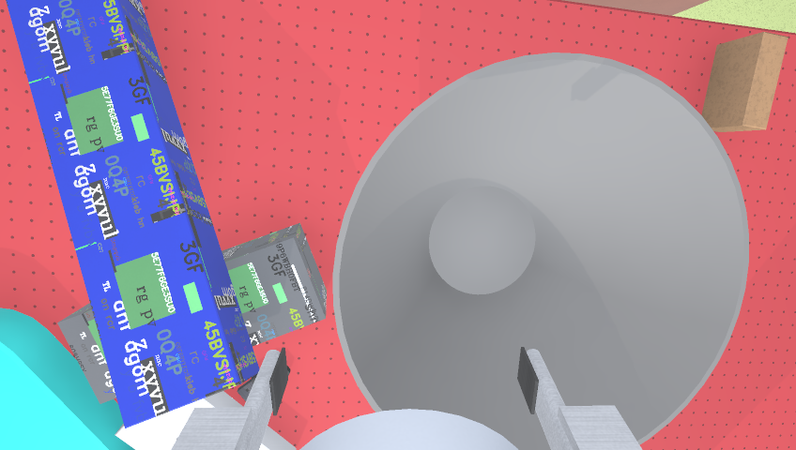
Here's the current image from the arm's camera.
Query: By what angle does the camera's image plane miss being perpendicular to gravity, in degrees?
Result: 12
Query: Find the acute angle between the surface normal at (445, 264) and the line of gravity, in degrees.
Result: 0
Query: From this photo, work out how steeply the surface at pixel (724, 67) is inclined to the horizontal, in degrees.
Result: 90
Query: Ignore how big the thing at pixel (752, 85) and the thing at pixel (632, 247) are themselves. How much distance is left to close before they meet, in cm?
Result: 10
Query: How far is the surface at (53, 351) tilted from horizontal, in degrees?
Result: 90
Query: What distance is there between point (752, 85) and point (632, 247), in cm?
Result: 13
